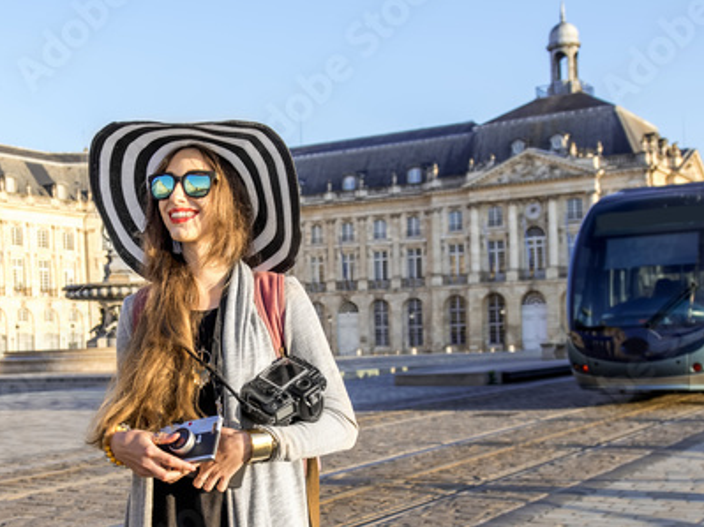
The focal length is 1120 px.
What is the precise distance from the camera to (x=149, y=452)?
2189 millimetres

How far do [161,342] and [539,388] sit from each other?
23756mm

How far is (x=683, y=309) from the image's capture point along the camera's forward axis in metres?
17.4

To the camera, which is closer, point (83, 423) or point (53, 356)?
point (83, 423)

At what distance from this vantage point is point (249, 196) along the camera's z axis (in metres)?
2.68

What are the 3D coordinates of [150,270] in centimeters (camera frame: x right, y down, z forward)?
(-46, 2, 255)

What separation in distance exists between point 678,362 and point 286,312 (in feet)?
51.7

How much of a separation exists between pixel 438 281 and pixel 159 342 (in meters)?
77.4

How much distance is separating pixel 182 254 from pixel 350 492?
669 cm

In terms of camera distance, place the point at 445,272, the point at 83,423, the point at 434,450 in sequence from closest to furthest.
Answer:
the point at 434,450 → the point at 83,423 → the point at 445,272

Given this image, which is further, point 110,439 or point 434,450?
point 434,450

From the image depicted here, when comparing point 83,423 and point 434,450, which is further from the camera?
point 83,423

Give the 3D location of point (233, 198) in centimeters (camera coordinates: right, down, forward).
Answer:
(-28, -15, 262)

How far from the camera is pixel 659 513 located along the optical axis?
7.82 meters

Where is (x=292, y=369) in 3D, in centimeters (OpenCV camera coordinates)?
(-13, 23, 243)

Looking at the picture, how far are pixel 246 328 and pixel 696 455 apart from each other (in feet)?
31.9

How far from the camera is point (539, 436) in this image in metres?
13.8

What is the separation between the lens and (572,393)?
23.2m

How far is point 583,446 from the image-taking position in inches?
492

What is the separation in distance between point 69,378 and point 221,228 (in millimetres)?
36432

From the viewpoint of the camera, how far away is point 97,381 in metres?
34.6

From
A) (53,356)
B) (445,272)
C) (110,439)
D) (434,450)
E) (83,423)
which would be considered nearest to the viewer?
(110,439)

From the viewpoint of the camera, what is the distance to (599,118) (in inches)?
2959
